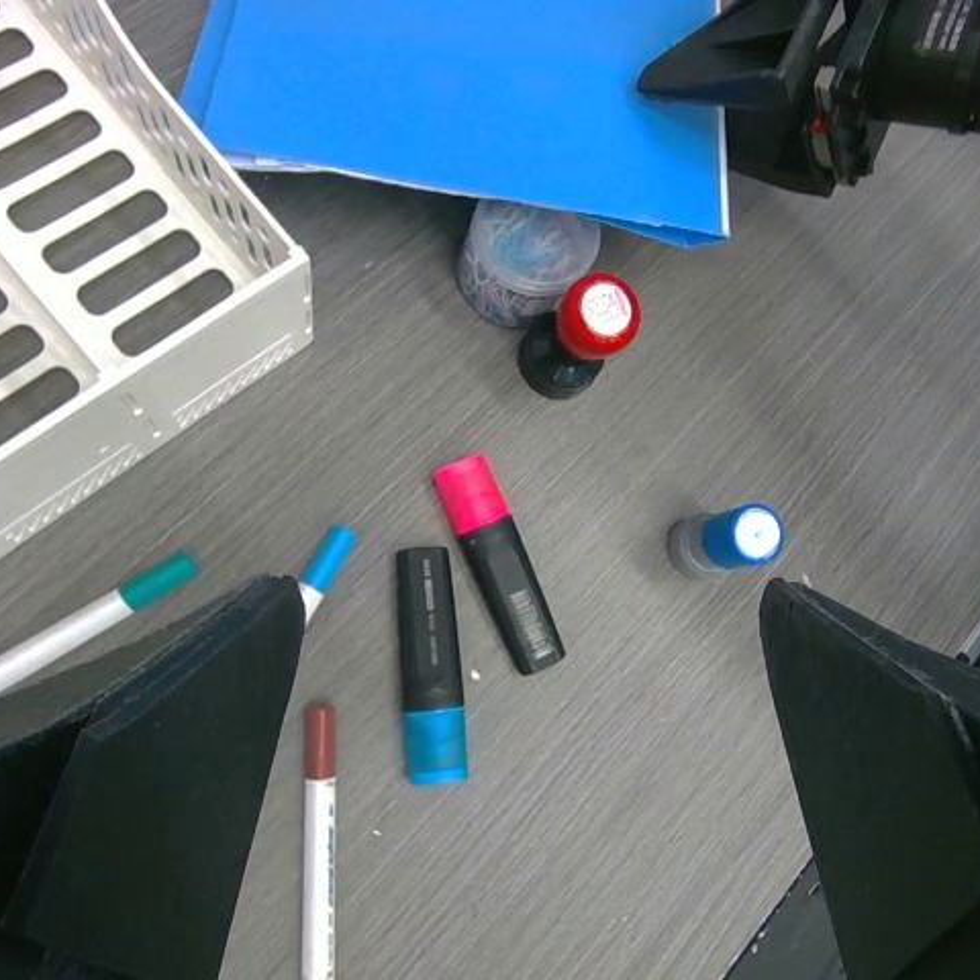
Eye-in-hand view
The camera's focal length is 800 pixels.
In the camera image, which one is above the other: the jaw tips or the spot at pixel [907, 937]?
the jaw tips
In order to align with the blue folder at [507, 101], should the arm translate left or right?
left
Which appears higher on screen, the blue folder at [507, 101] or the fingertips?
the blue folder at [507, 101]
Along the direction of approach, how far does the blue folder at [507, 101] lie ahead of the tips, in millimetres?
292 millimetres
